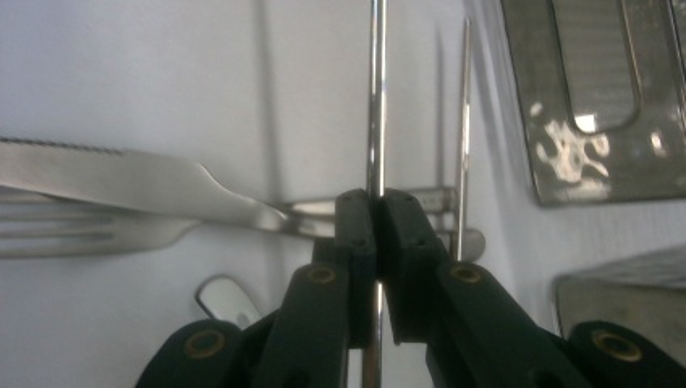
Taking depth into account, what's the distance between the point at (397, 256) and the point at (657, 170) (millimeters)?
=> About 130 mm
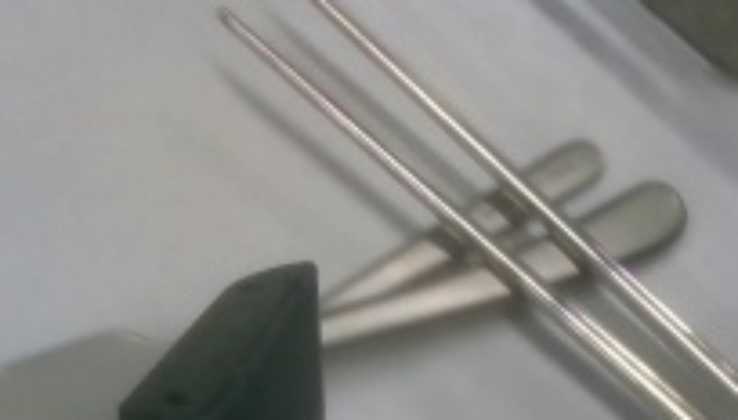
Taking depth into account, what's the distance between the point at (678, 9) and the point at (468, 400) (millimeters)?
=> About 126 mm
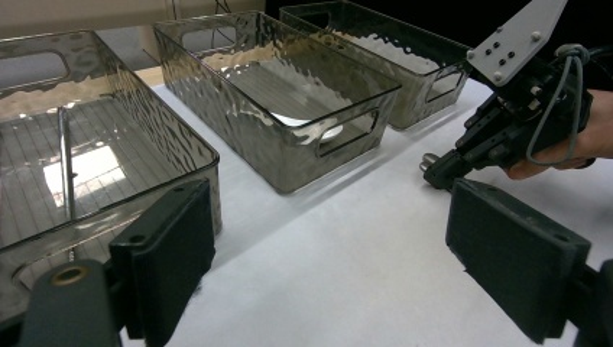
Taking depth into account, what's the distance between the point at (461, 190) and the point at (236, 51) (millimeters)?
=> About 443 mm
